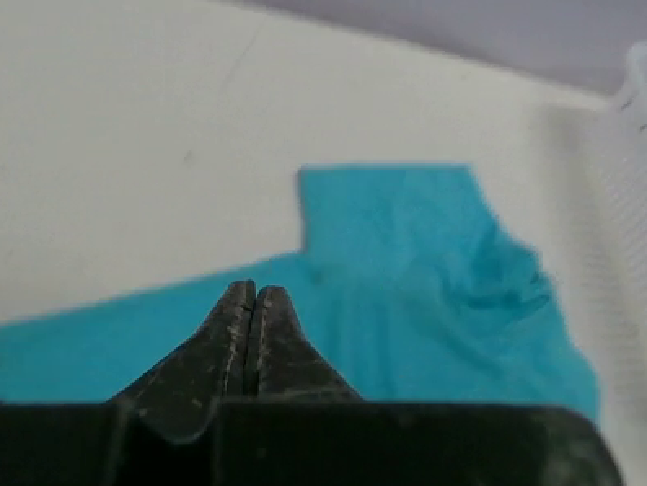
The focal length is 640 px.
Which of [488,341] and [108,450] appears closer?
[108,450]

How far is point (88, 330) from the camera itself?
0.354 metres

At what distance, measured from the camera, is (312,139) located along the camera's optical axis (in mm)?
482

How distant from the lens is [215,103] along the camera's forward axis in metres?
0.459

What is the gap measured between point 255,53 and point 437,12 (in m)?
0.211

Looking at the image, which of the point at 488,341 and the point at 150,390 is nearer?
the point at 150,390

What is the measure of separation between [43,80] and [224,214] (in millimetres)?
149

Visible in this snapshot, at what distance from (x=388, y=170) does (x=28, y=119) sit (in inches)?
10.26

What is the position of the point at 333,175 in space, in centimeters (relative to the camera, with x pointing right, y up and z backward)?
(0.7, 5.0, -47.5)

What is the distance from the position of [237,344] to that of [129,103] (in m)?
0.363

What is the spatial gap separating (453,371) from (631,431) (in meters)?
0.156

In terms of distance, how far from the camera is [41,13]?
0.430 metres

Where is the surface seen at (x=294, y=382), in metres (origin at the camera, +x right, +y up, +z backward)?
(-0.004, -0.019, -0.088)

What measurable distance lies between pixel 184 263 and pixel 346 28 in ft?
0.912

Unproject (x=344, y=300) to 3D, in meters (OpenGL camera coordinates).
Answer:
(0.014, -0.038, -0.430)

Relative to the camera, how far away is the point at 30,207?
1.215ft

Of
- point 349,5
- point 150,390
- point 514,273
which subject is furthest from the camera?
point 349,5

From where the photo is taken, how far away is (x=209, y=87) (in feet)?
1.516

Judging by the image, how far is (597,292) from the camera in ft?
1.759

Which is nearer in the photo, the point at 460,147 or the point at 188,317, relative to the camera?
the point at 188,317

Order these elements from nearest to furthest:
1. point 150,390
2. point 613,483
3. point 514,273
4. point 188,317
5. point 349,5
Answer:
point 613,483
point 150,390
point 188,317
point 514,273
point 349,5

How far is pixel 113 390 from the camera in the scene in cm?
34.6

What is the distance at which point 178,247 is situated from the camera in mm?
400
